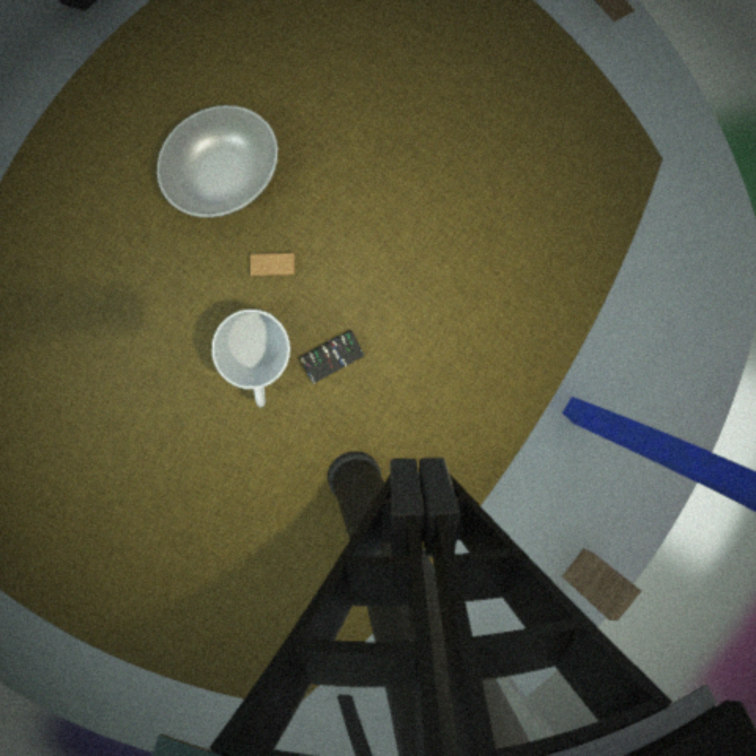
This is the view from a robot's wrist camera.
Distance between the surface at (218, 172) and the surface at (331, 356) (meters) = 0.328 meters
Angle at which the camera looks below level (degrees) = 69°
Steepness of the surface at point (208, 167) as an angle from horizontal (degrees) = 1°
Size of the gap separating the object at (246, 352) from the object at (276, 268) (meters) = 0.049 meters
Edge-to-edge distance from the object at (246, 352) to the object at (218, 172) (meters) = 0.131 meters
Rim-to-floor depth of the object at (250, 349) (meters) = 0.094 meters
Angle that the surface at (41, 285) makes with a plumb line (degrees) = 90°
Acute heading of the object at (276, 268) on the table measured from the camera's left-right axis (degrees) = 0°
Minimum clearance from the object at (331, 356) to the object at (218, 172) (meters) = 0.227 meters
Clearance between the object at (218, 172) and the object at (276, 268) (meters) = 0.066 meters
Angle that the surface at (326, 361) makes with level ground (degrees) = 0°
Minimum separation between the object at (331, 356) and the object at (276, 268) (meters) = 0.111 meters
